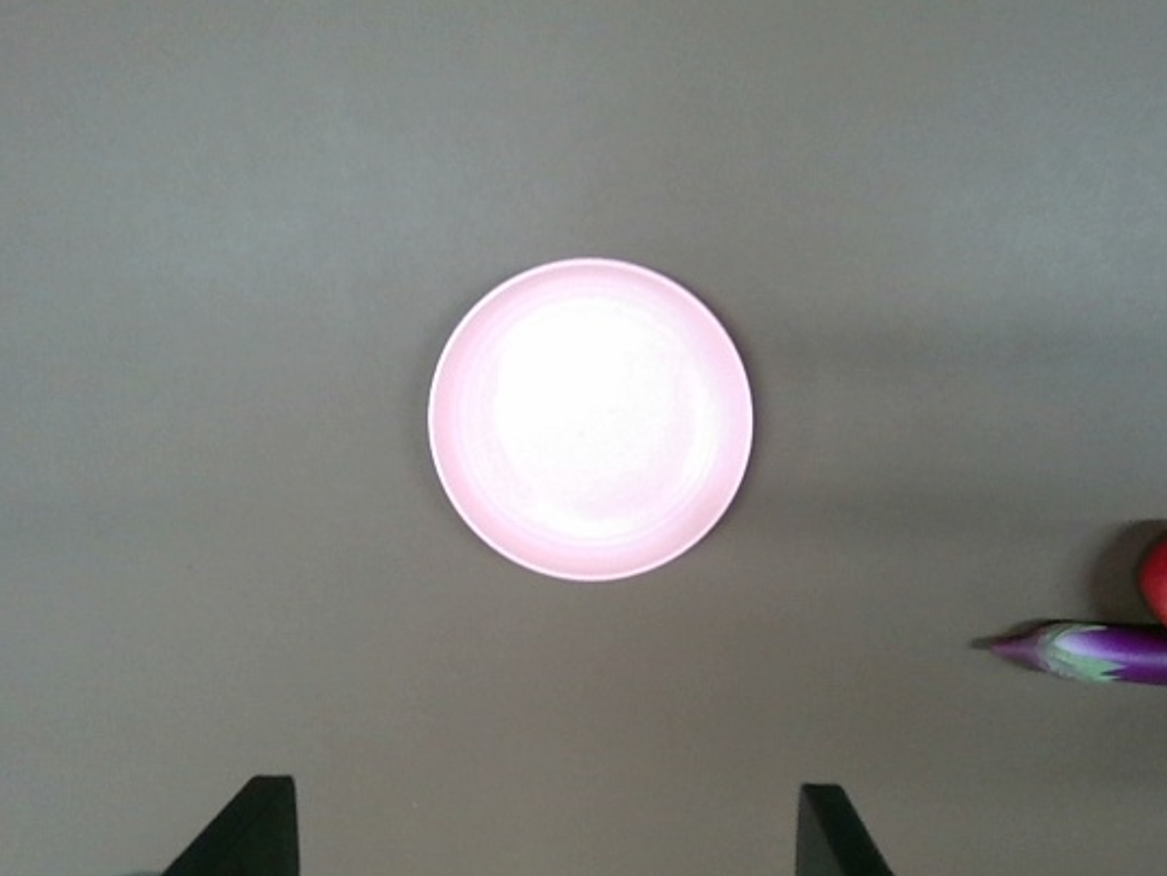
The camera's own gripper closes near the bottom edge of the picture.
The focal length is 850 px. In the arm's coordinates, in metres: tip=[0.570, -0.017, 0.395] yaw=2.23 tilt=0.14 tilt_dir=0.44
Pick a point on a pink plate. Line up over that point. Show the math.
Pink plate: at (591, 416)
Going straight down, the gripper lands at: (604, 468)
Gap right in the image ≈ -0.008 m
Gap up in the image ≈ 0.034 m
Image right, in the arm's axes = (cos(yaw), sin(yaw)) = (cos(2.23), sin(2.23)) = (-0.612, 0.790)
Image up, in the arm's axes = (-sin(yaw), cos(yaw)) = (-0.790, -0.612)
Move = gap right × image right + gap up × image up = -0.008 × (-0.612, 0.790) + 0.034 × (-0.790, -0.612) = (-0.022, -0.027) m
New position = tip + move = (0.570, -0.017) + (-0.022, -0.027) = (0.548, -0.044) m
Length of the move = √((-0.022)² + (-0.027)²) = 0.035 m
Lined up to begin with (within 0.02 m)? 0.035 ≥ 0.02, so no
